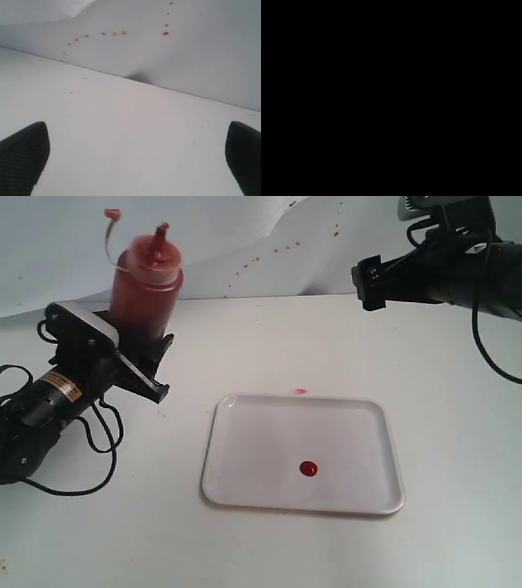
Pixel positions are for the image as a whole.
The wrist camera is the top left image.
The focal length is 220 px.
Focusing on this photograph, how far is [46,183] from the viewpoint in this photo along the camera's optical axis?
0.332 metres

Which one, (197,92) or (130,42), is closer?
(130,42)

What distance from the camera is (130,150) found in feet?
1.269

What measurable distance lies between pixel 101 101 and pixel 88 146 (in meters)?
0.106

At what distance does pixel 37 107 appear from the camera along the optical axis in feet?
1.404

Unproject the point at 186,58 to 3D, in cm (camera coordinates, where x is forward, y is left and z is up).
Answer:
(43.8, -11.4, 8.1)

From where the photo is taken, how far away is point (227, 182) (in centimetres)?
36.5

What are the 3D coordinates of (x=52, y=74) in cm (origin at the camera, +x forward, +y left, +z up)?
(49.8, 17.7, 5.4)

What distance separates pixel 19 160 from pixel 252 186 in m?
0.103

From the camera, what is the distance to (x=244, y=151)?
0.103m

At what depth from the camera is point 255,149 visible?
0.313 ft

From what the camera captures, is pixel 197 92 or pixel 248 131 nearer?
pixel 248 131

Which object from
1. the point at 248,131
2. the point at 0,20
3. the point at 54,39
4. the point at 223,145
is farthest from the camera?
the point at 54,39

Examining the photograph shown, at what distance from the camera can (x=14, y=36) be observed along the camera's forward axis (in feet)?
1.667

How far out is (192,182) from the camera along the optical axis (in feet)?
1.177

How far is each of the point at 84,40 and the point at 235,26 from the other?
29.5 cm

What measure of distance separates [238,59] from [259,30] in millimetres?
65

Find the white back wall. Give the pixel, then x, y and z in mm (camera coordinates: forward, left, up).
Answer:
(191, 56), at (432, -123, 82)
